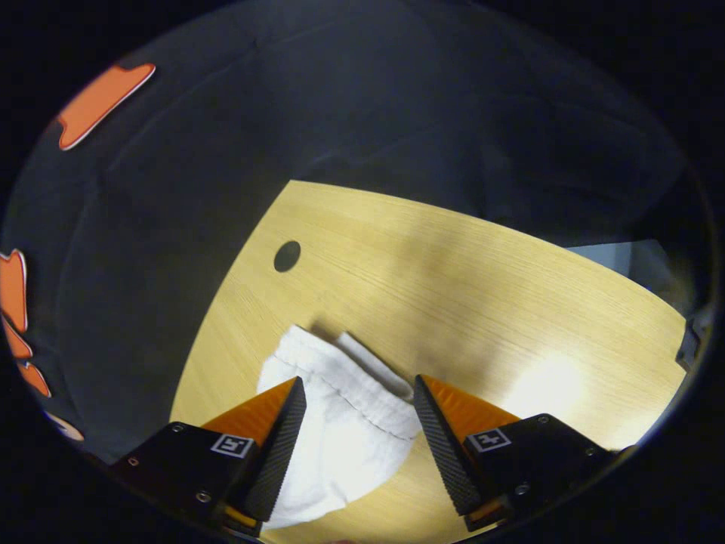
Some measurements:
<question>The point at column 419, row 329 — depth in metres?</question>
<answer>0.228 metres.</answer>
<question>How far does the camera sit from the point at column 292, row 437 in metres?</question>
<answer>0.093 metres.</answer>
<question>Length of the straight line joining the point at column 239, row 180 and the point at column 163, row 353 in metres?</question>
<answer>0.418 metres.</answer>
